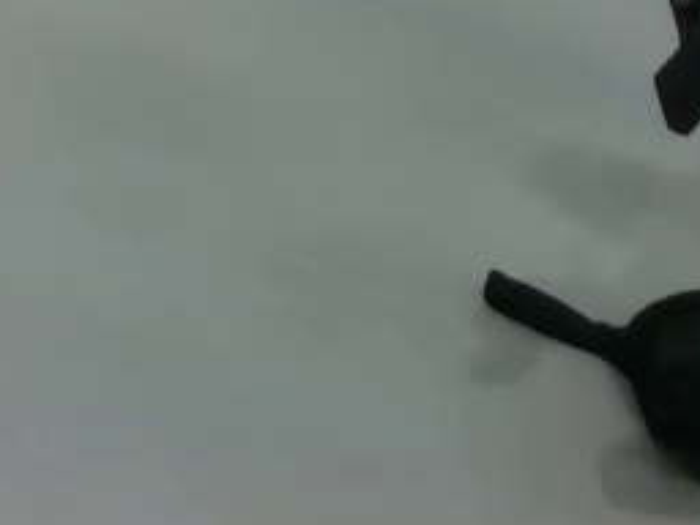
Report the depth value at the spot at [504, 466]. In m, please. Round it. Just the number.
0.46
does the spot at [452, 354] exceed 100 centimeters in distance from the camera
No
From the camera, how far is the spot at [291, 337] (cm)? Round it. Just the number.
49
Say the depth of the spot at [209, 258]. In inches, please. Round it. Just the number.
20
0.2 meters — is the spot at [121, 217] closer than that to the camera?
No
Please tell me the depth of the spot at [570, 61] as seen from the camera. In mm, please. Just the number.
692
